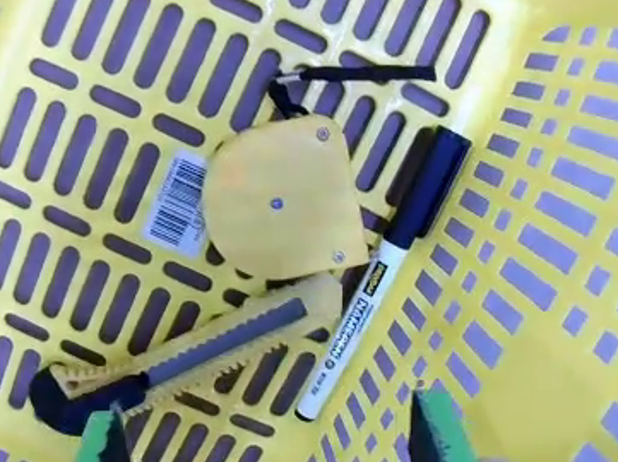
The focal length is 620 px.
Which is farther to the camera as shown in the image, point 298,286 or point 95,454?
point 298,286

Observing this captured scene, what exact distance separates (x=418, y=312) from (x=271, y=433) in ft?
0.304

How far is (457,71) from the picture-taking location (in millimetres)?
242

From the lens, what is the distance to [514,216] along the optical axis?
0.668 ft

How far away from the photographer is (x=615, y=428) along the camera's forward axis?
0.428 feet

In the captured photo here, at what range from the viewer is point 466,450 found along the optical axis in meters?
0.117

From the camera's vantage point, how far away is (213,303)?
0.255m

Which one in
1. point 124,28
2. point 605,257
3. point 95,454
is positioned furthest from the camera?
point 124,28

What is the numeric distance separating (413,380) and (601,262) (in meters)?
0.088

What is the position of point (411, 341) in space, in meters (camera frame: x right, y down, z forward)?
(0.039, 0.042, 0.231)

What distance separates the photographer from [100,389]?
0.809ft

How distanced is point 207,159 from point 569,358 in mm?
151

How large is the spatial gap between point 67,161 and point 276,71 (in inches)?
3.59

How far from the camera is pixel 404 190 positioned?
25.0cm

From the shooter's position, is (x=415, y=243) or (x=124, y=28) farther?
(x=415, y=243)

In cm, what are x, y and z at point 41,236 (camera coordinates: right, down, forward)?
(-11.1, 0.2, 24.2)

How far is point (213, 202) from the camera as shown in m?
0.223

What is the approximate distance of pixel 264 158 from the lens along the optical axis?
0.220 meters

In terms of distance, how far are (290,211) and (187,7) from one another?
0.286 ft

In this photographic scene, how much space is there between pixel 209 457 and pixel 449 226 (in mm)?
152

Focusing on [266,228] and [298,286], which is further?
[298,286]

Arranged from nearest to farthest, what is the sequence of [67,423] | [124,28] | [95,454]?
[95,454] → [124,28] → [67,423]

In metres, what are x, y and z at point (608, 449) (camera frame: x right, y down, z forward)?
(0.072, 0.051, 0.130)
